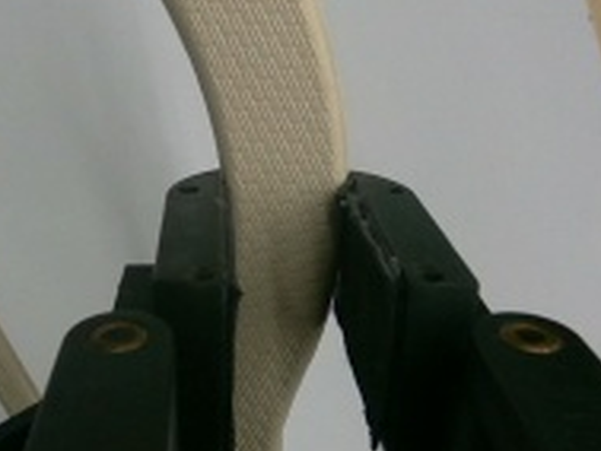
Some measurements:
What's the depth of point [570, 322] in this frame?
0.340m.
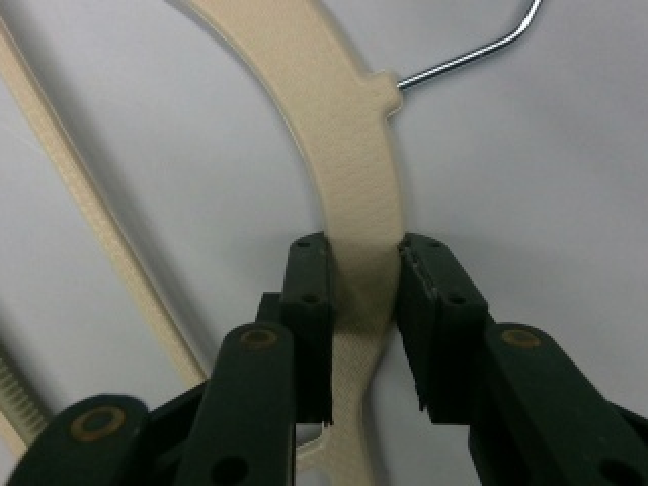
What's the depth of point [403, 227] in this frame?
0.090m.
